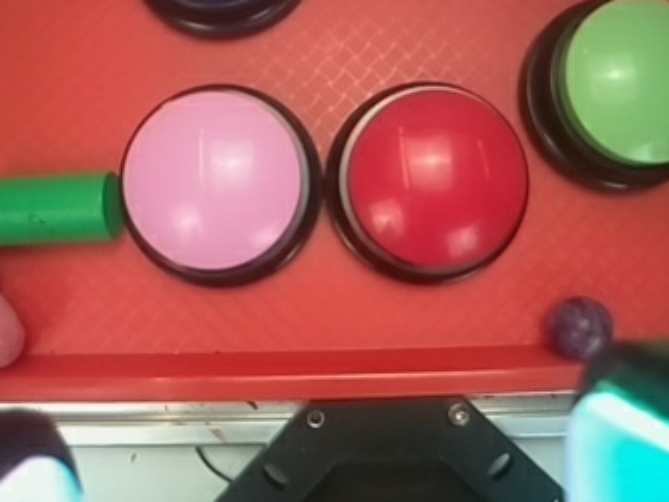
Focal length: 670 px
[request] At which pixel can you see a small purple ball, and how far away, in centimeters? Write "NOT_FOUND" for anything that's not in the picture.
[reply] column 581, row 320, 28.3 centimeters
[request] Quick sanity check: the surface at column 529, row 29 more than 14 centimeters out from the camera? Write 1 for yes and 0 for no.
[reply] 1
